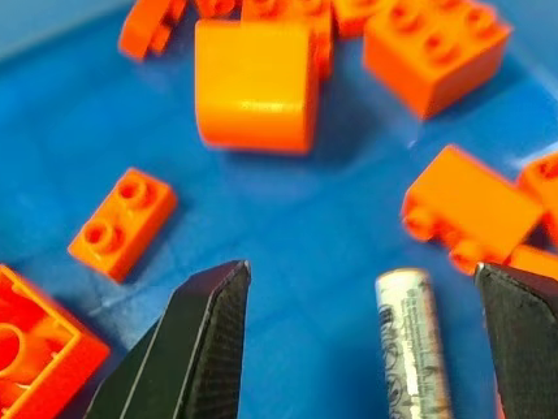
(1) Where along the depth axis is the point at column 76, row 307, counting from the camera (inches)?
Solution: approximately 5.9 in
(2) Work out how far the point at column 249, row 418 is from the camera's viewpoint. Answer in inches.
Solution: approximately 5.1 in
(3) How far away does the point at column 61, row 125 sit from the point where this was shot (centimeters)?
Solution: approximately 17.8 cm
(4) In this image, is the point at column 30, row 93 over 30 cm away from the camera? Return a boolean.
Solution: false
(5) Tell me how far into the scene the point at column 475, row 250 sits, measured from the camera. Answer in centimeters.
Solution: approximately 13.3 cm
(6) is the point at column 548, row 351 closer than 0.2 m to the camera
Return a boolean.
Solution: true
